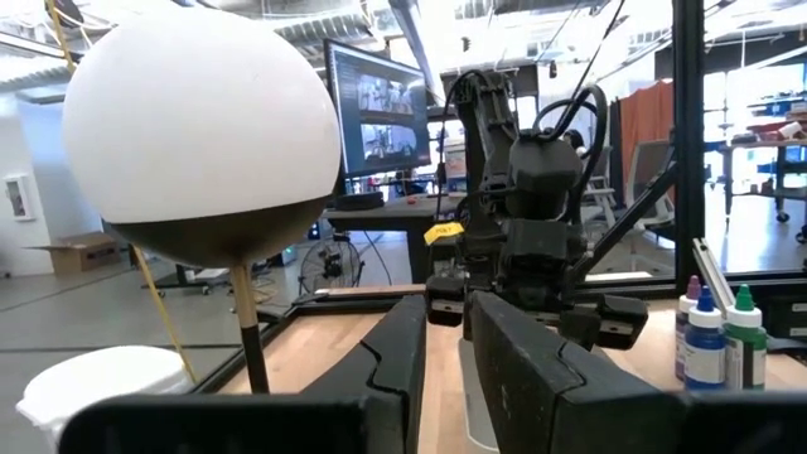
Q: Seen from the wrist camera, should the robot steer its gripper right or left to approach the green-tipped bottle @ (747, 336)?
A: right
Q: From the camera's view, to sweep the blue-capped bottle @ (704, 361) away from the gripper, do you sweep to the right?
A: yes
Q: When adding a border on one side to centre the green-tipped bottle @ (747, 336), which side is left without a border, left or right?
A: left
